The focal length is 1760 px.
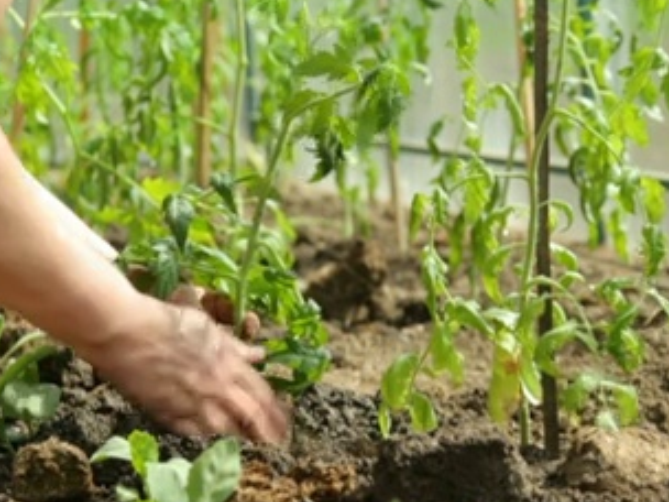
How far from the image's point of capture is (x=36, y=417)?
97.5 inches

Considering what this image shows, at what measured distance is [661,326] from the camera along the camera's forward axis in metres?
3.31

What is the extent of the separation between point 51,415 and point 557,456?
0.72 metres

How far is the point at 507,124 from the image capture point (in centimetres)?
569

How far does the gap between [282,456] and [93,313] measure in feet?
1.41

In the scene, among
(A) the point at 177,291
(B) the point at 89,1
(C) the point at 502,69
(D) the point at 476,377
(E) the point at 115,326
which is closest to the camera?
(E) the point at 115,326

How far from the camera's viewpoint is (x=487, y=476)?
2061 millimetres

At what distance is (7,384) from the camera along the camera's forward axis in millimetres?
2538

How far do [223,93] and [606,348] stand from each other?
154 inches

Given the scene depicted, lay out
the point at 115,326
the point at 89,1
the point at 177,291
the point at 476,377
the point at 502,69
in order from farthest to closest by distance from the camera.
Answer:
the point at 502,69
the point at 89,1
the point at 476,377
the point at 177,291
the point at 115,326

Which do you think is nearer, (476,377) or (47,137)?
(476,377)

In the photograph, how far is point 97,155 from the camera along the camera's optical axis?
13.6ft

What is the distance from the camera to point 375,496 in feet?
6.81

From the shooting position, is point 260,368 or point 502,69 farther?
point 502,69

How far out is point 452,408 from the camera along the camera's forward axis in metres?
2.85

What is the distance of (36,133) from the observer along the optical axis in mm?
4711

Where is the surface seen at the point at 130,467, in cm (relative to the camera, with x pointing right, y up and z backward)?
(-27, -28, -233)

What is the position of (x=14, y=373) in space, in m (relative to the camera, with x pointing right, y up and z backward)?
(-0.46, -0.18, -2.57)

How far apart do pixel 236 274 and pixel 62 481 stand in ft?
1.63

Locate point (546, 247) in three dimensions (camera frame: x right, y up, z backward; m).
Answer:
(0.30, 0.00, -2.47)

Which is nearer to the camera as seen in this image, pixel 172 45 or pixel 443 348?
pixel 443 348

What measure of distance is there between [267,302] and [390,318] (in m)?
1.26

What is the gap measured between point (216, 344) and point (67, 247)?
326 mm
